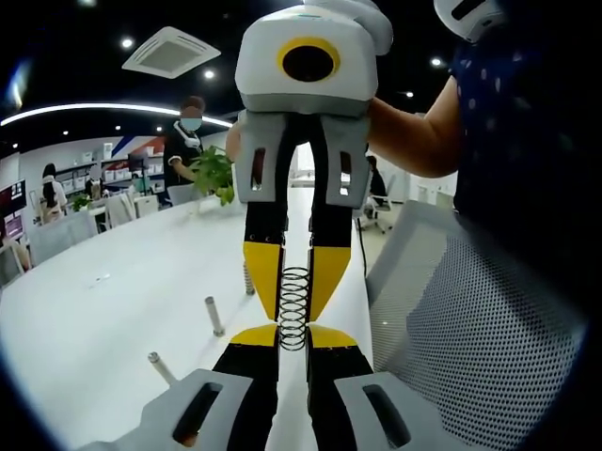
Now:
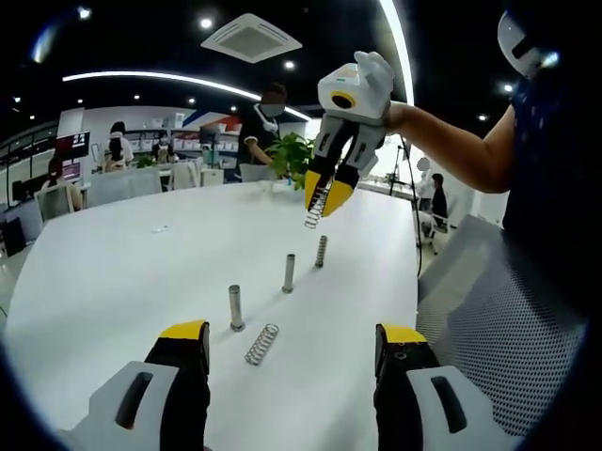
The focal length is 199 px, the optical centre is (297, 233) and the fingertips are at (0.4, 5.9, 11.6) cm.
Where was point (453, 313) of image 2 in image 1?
[412, 315]
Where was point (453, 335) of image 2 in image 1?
[415, 342]
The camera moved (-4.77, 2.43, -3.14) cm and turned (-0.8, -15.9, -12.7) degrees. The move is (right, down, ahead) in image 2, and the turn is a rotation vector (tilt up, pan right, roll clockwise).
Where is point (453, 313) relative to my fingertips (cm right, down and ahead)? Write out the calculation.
In image 1: (412, 315)
Lens distortion: too large to triangulate
Estimated depth ≈ 19.2 cm
Right of the camera ≈ 21.3 cm
Down from the camera ≈ 10.9 cm
From the fingertips = (right, down, depth) - fingertips = (21.3, 10.9, 19.2) - (0.4, 5.9, 11.6) = (20.9, 5.0, 7.6) cm
Between the fingers? no
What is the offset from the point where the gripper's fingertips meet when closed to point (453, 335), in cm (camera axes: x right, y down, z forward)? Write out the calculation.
In image 1: (415, 342)
Lens distortion: large, but it mostly cancels out here
Without the rotation = (415, 342) rotated by (0.8, 15.9, 12.7) degrees = (468, 397)
Parallax in y = 397 - 335 = 62 px
Pixels from centre = 397 - 233 = 164 px
Depth = (focal length · move down - pixels from centre · move ahead) / parallax = (199 · 2.43 - 164 · (-3.14)) / 62 = (483.57 - (-514.96)) / 62 = 998.53 / 62 = 16.1 cm
Right of the camera ≈ 19.1 cm
Down from the camera ≈ 12.5 cm
From the fingertips = (right, down, depth) - fingertips = (19.1, 12.5, 16.1) - (0.4, 5.9, 11.6) = (18.7, 6.6, 4.5) cm
Between the fingers? no
